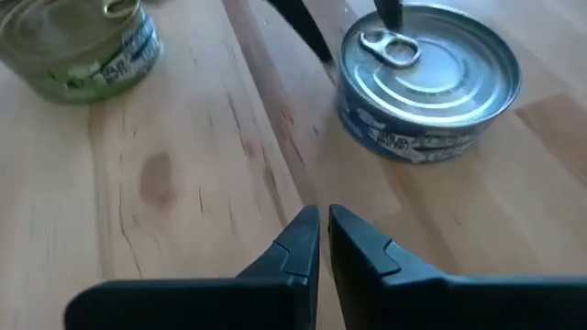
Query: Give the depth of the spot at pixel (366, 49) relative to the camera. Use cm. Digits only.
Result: 14.6
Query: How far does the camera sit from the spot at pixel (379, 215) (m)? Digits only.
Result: 0.138
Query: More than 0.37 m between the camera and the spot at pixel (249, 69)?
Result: Nope.
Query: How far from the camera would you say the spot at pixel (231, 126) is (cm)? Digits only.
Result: 16.6
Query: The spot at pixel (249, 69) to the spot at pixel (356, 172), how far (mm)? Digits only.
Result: 96
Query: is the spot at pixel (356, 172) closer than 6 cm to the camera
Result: Nope.
